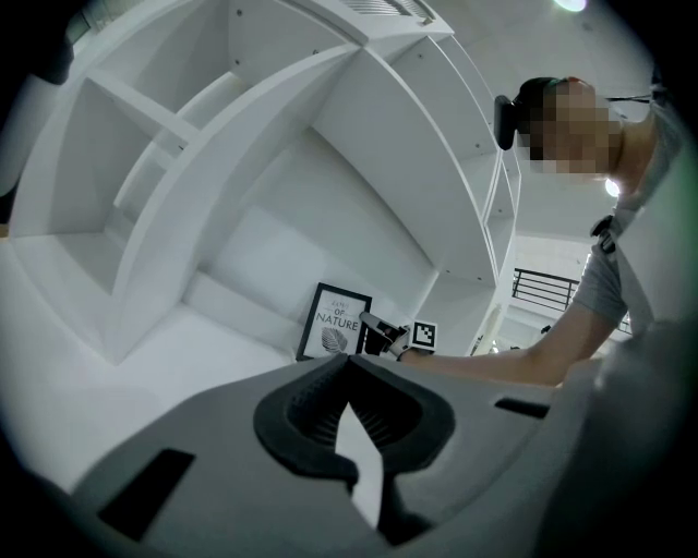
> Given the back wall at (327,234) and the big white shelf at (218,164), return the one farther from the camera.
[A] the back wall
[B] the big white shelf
A
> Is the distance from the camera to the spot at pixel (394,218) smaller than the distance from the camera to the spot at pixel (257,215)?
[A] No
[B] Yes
A
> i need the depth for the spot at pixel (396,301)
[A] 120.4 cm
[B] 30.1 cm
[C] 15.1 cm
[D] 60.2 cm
D
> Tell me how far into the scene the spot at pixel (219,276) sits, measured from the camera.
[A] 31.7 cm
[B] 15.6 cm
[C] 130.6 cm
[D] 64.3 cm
A
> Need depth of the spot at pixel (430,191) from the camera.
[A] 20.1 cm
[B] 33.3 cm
B
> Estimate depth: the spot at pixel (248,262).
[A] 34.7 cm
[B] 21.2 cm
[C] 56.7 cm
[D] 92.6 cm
A
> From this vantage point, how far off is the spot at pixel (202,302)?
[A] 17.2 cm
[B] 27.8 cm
B
